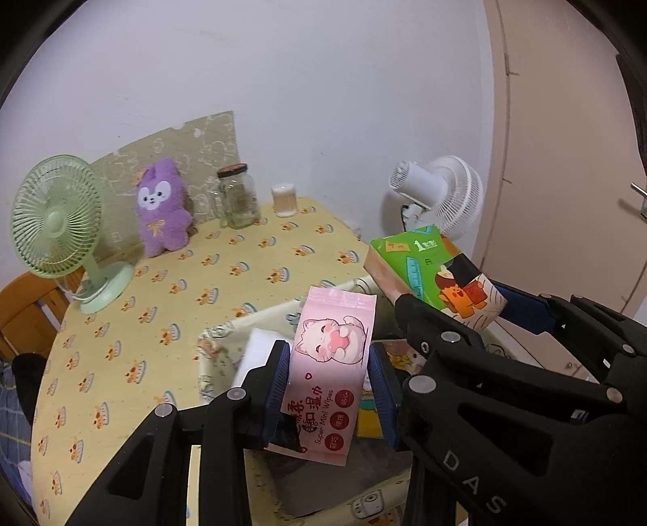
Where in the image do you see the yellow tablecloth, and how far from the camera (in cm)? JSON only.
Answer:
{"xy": [162, 304], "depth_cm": 35.0}

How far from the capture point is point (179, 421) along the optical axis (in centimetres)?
6.2

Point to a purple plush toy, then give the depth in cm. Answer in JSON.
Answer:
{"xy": [162, 206], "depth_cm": 44.3}

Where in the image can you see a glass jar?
[239, 194]

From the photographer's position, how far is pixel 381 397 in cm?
8.2

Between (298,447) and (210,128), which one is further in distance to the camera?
(210,128)

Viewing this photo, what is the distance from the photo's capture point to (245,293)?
35.6 centimetres

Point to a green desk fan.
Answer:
(61, 227)

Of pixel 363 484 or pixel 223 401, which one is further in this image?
pixel 363 484

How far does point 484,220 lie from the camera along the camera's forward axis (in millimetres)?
1019

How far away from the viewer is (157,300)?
1.177ft

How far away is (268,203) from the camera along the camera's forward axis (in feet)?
2.135

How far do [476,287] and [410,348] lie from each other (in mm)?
76

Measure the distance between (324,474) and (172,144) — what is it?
68.3cm

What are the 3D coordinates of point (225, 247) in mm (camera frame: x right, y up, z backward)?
(-205, 72, -475)

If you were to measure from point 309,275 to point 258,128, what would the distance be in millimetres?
434

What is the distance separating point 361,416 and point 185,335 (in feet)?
0.852

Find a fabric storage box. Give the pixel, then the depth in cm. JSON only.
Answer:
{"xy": [214, 344], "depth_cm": 16.7}

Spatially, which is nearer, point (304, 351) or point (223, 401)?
point (223, 401)

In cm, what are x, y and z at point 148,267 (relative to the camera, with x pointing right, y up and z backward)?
(-39.9, 3.5, -45.3)

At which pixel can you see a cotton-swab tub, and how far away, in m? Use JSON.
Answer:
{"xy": [285, 200], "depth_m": 0.546}

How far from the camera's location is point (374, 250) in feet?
0.426

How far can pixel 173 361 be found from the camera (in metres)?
0.262
